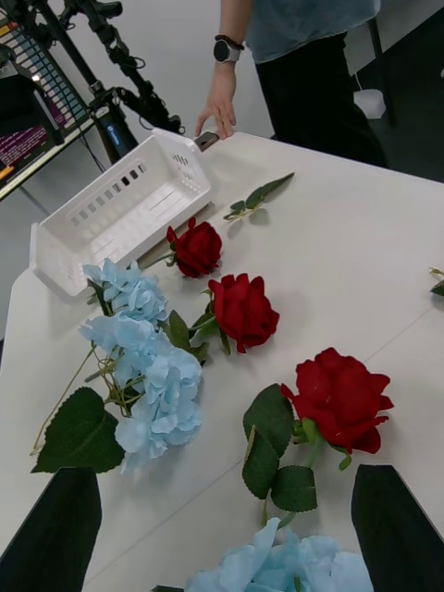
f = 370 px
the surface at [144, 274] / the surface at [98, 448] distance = 365 millimetres
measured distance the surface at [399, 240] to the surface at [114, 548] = 439 millimetres
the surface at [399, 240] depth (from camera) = 415 millimetres
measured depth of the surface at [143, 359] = 384 millimetres
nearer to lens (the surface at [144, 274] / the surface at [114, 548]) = the surface at [114, 548]
